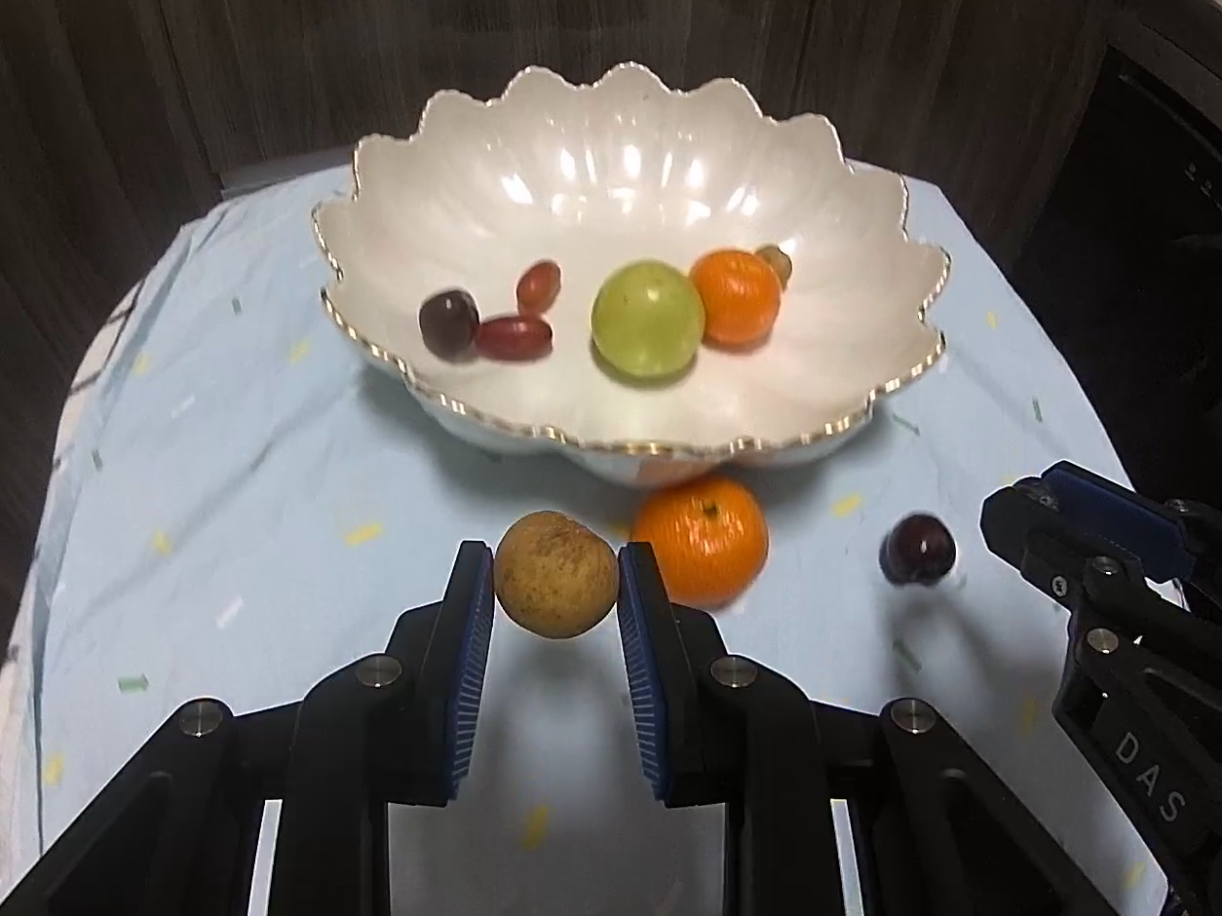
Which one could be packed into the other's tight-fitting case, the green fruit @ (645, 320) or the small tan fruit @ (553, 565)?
the small tan fruit
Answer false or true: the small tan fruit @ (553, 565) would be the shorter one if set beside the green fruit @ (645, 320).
true
